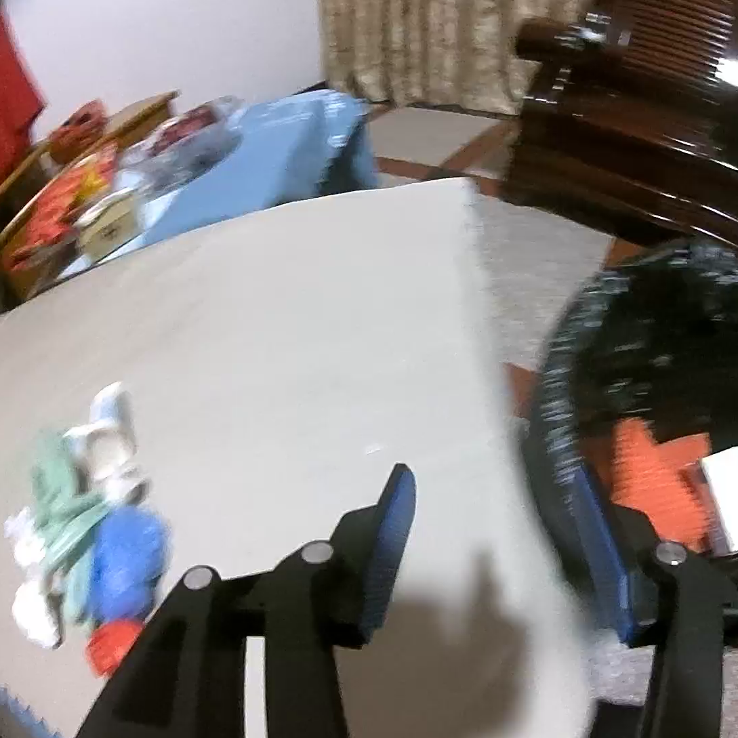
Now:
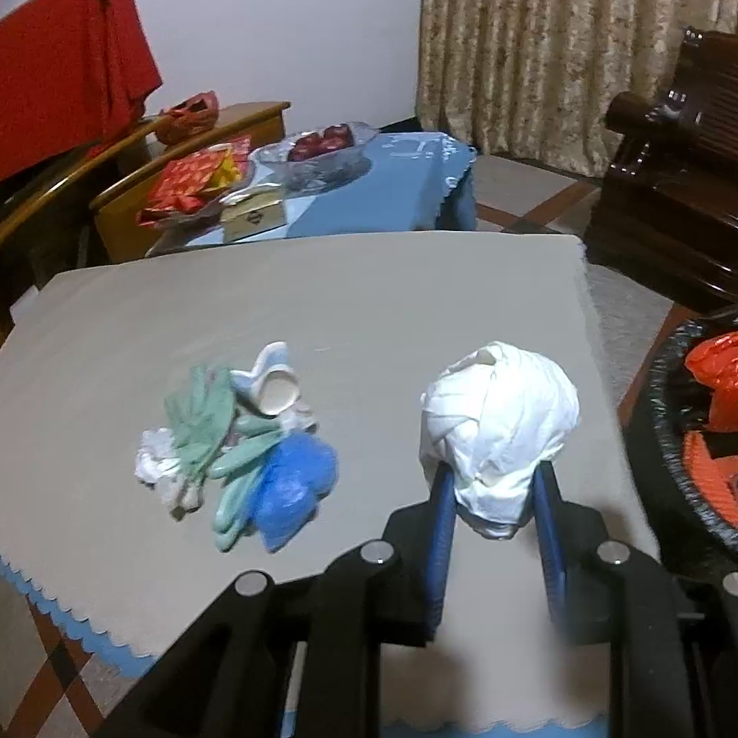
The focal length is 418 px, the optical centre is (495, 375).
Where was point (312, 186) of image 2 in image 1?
[175, 180]
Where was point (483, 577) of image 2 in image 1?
hidden
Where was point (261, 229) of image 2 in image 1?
[119, 243]
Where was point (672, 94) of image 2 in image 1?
[592, 17]
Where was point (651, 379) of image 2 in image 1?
[548, 369]
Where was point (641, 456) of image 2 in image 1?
[539, 487]
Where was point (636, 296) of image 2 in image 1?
[569, 235]
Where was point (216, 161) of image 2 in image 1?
[80, 178]
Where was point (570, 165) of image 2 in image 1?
[491, 106]
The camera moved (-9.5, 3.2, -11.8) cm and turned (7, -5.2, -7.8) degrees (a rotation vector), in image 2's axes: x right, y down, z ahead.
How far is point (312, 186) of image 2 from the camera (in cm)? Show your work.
In image 1: (175, 180)
Lens distortion: too large to triangulate
Depth by eye ≈ 70.4 cm
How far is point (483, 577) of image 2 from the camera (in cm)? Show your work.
In image 1: hidden, so can't triangulate
Depth by eye ≈ 28.8 cm
